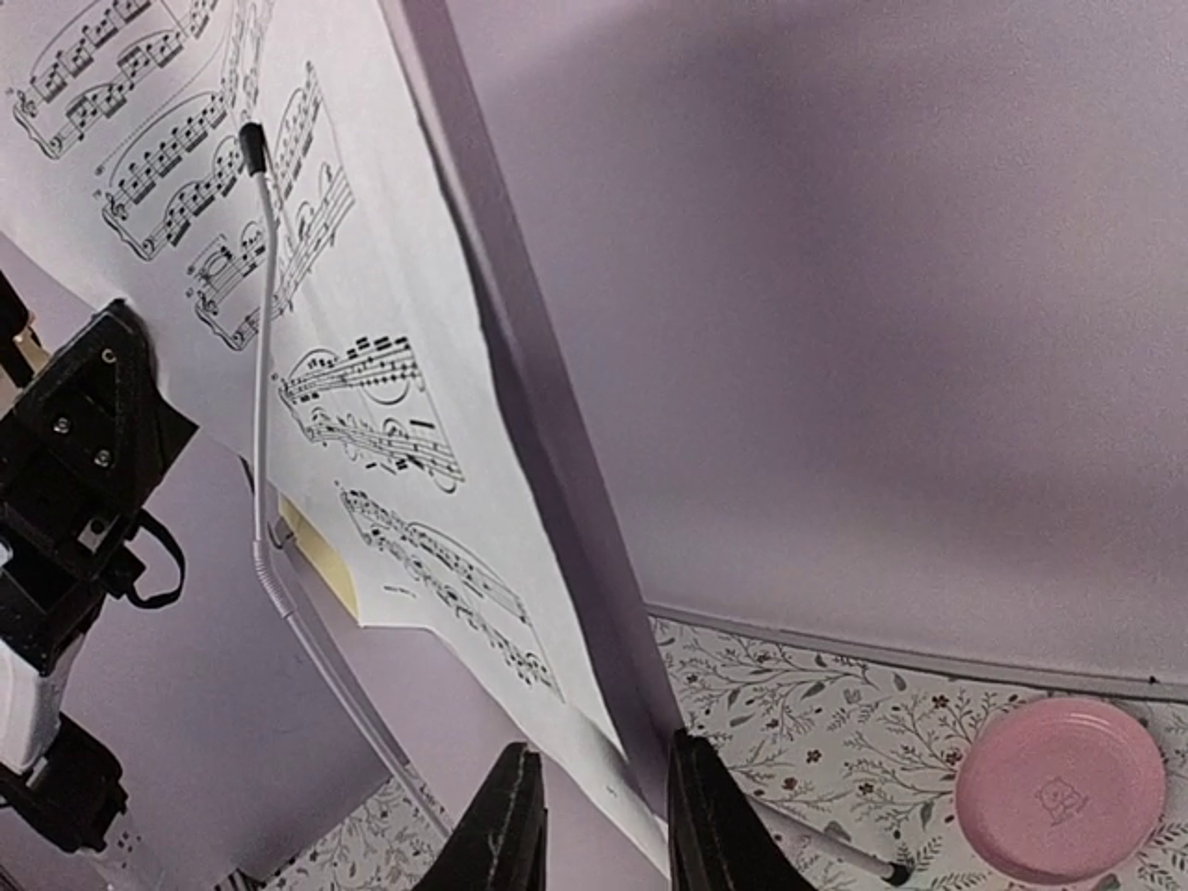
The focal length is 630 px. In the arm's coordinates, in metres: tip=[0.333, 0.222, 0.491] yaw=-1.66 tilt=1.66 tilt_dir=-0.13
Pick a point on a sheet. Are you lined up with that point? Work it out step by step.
Sheet: at (130, 93)
Spot straight below the gripper: below the image
Error right in the image ≈ -0.076 m
Error up in the image ≈ 0.089 m
Image right, in the arm's axes = (cos(yaw), sin(yaw)) = (cos(-1.66), sin(-1.66)) = (-0.089, -0.996)
Image up, in the arm's axes = (-sin(yaw), cos(yaw)) = (0.996, -0.089)
Move = error right × image right + error up × image up = -0.076 × (-0.089, -0.996) + 0.089 × (0.996, -0.089) = (0.095, 0.068) m
Target = tip + move = (0.333, 0.222) + (0.095, 0.068) = (0.428, 0.290) m
Length of the move = √(0.095² + 0.068²) = 0.117 m
Lined up (within 0.02 m)? 0.117 ≥ 0.02, so no
